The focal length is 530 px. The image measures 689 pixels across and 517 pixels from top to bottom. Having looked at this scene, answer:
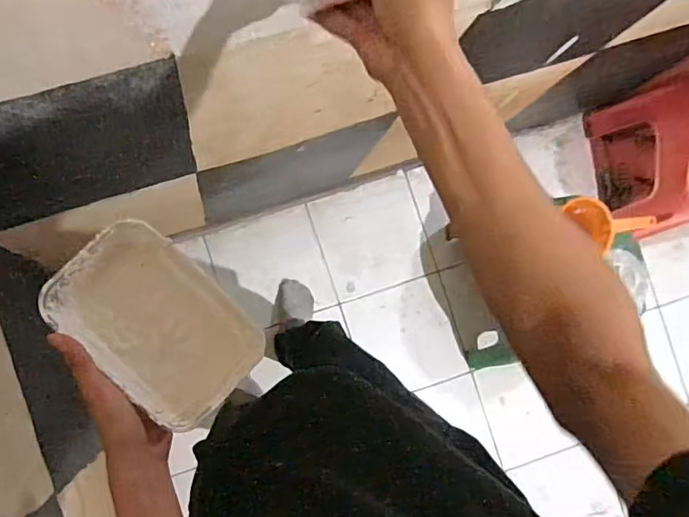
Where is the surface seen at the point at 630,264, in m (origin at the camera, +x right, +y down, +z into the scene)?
(0.612, 0.026, 1.276)

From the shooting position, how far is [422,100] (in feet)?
1.319

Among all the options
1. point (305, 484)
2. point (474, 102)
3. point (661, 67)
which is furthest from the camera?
point (661, 67)

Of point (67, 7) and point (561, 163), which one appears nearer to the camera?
point (67, 7)

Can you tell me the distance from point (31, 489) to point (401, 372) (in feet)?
3.487

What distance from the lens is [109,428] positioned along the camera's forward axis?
0.394 metres

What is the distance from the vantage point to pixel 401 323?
1.539 meters

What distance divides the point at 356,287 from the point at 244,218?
37.4cm

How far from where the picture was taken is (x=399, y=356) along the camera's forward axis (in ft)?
5.085

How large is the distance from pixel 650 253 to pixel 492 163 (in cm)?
168.3

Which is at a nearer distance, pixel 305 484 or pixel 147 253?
pixel 147 253

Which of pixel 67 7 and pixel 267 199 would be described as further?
pixel 267 199

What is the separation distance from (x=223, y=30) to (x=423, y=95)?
0.256 metres

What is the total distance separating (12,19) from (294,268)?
1145mm

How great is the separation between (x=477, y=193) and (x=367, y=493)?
11.27 inches

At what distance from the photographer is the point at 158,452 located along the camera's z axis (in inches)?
16.53

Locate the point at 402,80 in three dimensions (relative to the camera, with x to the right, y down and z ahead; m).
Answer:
(0.037, -0.122, 0.404)

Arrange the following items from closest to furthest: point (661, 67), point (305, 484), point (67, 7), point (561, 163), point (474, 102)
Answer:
1. point (474, 102)
2. point (67, 7)
3. point (305, 484)
4. point (661, 67)
5. point (561, 163)

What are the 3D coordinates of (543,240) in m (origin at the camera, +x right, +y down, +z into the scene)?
(0.130, -0.009, 0.384)

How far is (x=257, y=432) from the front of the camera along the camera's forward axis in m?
0.549

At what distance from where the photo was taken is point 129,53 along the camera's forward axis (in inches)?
20.80

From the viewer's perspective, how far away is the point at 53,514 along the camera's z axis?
77.1cm

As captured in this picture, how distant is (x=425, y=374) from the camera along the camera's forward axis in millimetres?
1557
